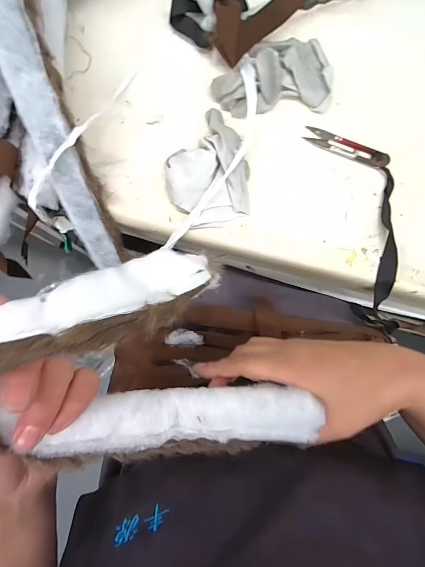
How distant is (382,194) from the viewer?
1.106ft

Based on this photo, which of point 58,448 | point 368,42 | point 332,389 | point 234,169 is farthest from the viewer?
point 368,42

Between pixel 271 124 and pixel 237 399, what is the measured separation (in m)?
0.296

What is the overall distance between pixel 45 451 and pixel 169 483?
95 mm

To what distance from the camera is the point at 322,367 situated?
219 millimetres

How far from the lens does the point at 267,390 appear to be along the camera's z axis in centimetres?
21.3

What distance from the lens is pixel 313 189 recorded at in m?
0.336

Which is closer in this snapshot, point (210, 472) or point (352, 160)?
point (210, 472)

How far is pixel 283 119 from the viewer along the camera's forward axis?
34.1 cm

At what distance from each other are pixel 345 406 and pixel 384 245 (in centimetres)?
20.3

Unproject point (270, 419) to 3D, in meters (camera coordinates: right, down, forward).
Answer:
(0.041, 0.096, 0.209)

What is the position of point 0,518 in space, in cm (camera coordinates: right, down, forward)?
(-14.1, 15.6, 19.7)

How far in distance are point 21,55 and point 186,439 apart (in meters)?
0.315

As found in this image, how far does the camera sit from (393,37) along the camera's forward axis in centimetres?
43.9

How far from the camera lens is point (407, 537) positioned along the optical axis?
6.82 inches

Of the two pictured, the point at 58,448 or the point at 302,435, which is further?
the point at 302,435

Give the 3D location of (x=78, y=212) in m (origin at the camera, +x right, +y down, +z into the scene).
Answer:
(-0.135, -0.071, 0.298)

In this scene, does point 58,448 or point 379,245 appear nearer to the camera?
point 58,448

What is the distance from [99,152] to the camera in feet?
1.048

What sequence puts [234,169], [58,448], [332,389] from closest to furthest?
1. [58,448]
2. [332,389]
3. [234,169]

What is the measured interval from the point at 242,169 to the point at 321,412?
23.9 centimetres

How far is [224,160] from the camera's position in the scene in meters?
0.304

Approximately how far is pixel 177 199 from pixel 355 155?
210 millimetres
